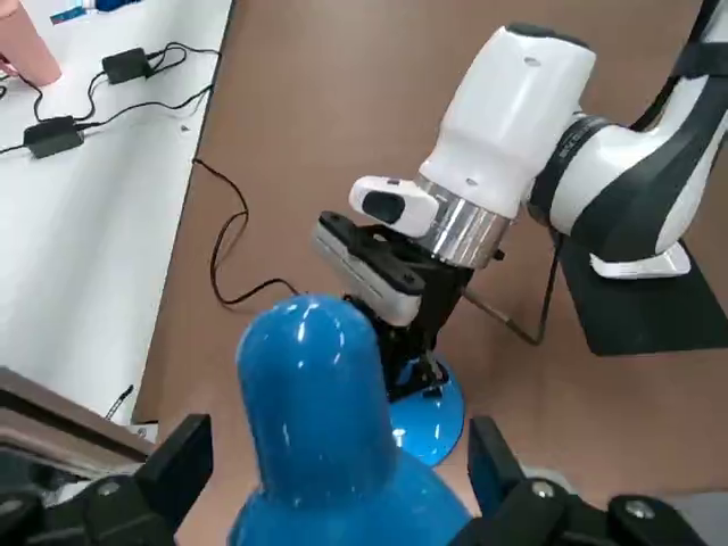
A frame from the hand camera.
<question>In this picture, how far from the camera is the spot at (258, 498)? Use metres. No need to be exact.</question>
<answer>Close to 0.17 metres.</answer>
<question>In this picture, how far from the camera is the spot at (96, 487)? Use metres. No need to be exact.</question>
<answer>Close to 0.10 metres.</answer>
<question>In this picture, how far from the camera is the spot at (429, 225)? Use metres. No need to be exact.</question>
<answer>Close to 0.34 metres.</answer>
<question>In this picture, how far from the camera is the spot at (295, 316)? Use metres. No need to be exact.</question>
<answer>Close to 0.15 metres.</answer>
